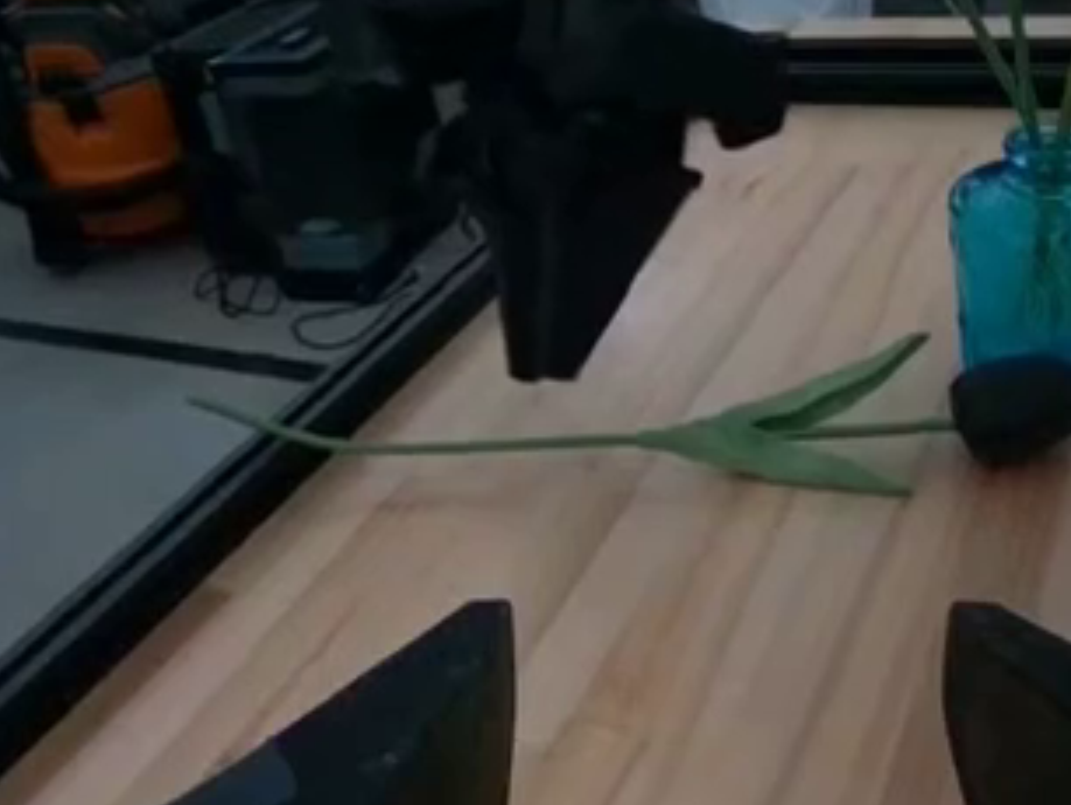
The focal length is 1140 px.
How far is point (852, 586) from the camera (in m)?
0.361
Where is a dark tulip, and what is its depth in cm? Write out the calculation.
Pixel: (1023, 397)
Opposite edges: (1009, 358), (1033, 456)
Apparent size = √((1033 − 1009)² + (456 − 358)²) = 101 px
Actual size ≈ 3.5 cm
Distance from the camera = focal length × actual size / apparent size = 1140 × 3.5 / 101 = 39.5 cm
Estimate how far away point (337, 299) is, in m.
2.419
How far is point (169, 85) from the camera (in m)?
2.385
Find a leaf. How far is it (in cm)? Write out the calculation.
Pixel: (719, 442)
Opposite edges: (675, 427), (906, 496)
Apparent size = √((906 − 675)² + (496 − 427)²) = 241 px
Actual size ≈ 9.0 cm
Distance from the camera = focal length × actual size / apparent size = 1140 × 9.0 / 241 = 42.6 cm
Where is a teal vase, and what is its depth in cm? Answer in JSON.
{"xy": [1051, 211], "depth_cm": 38.2}
